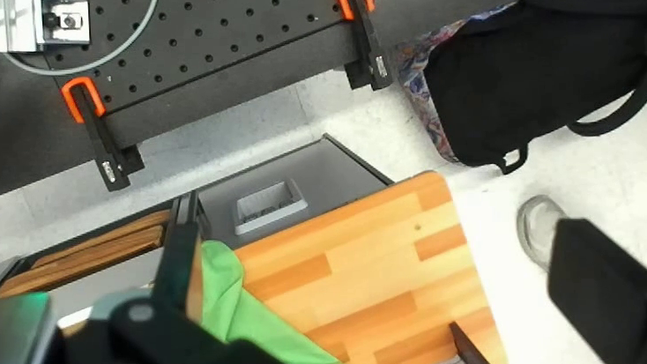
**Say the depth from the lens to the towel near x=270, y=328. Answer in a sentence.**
Relative to the camera, the towel near x=270, y=328 sits at a depth of 0.813 m.

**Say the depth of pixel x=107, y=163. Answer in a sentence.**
Pixel x=107, y=163 appears at a camera distance of 0.580 m.

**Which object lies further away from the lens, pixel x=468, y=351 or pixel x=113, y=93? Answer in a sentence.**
Checking pixel x=468, y=351 against pixel x=113, y=93, the farther from the camera turns out to be pixel x=468, y=351.

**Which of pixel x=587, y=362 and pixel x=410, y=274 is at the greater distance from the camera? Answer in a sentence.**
Depth comparison of pixel x=587, y=362 and pixel x=410, y=274: the farther is pixel x=587, y=362.

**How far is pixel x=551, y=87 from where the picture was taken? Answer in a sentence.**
Pixel x=551, y=87 appears at a camera distance of 1.218 m.

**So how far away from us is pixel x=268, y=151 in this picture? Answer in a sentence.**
The z-distance from the camera to pixel x=268, y=151 is 1.369 m.

